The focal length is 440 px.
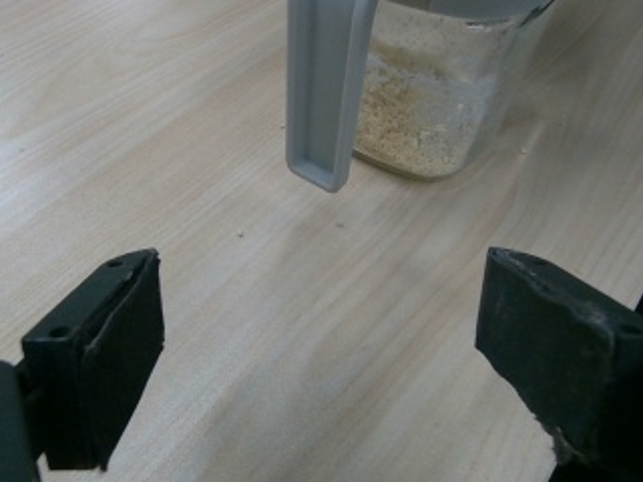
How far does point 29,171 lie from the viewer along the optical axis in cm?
18.1

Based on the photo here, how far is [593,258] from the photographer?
0.536 ft

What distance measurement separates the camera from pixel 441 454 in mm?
126

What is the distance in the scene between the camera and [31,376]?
60mm

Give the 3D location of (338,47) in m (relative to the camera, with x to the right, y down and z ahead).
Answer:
(0.004, -0.050, 0.113)

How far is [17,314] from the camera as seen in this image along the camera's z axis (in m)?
0.144

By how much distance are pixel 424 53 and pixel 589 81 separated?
132mm

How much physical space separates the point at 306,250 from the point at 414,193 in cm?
5.1

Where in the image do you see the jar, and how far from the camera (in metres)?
(431, 95), 0.145 metres

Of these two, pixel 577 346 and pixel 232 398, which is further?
pixel 232 398

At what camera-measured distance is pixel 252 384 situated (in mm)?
134

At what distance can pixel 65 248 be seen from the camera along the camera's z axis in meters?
0.160

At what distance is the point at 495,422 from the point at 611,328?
0.076 meters

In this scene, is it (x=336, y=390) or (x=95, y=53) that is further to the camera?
(x=95, y=53)

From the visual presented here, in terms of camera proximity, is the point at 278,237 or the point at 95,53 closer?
the point at 278,237

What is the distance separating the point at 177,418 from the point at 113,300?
7.0 cm

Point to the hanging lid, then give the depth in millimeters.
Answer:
(324,91), 124 millimeters

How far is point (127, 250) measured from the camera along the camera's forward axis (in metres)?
0.161

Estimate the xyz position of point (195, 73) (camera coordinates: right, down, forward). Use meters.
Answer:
(-0.065, -0.087, 0.221)
